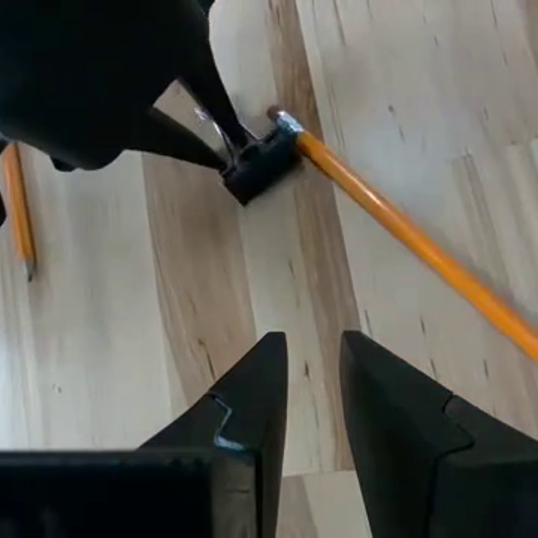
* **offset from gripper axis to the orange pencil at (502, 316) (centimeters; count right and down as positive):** [7.3, 2.1]
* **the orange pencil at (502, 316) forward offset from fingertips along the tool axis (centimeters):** 6.7
